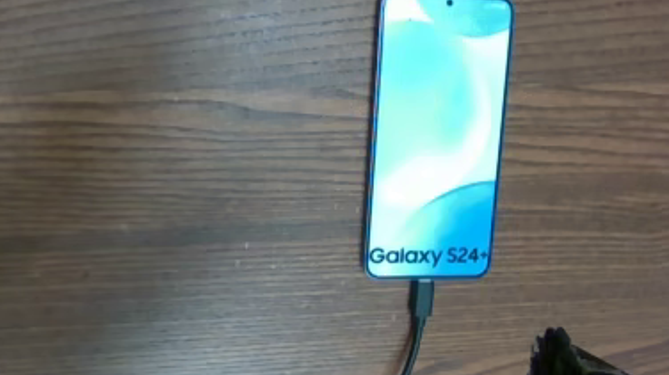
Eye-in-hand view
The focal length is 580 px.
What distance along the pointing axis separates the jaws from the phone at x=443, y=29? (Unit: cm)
23.8 centimeters

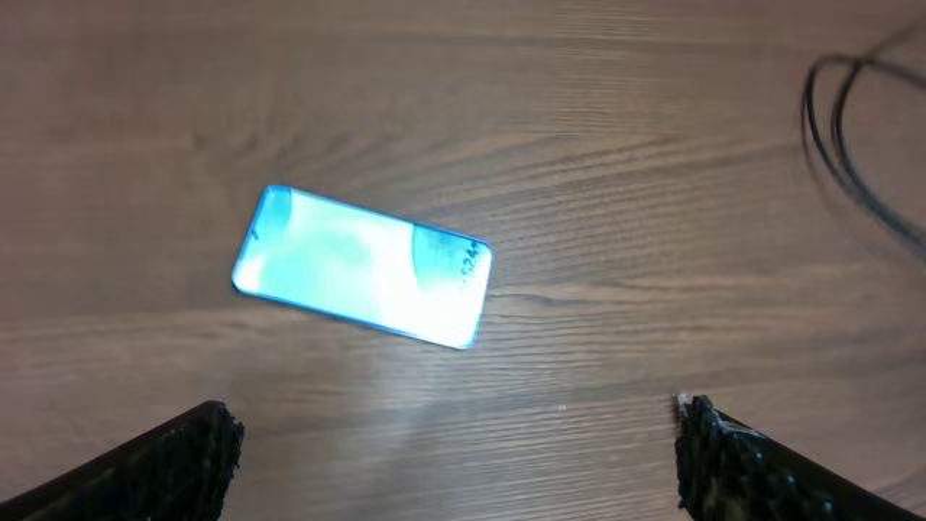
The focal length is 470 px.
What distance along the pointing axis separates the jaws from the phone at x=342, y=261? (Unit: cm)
20.2 centimeters

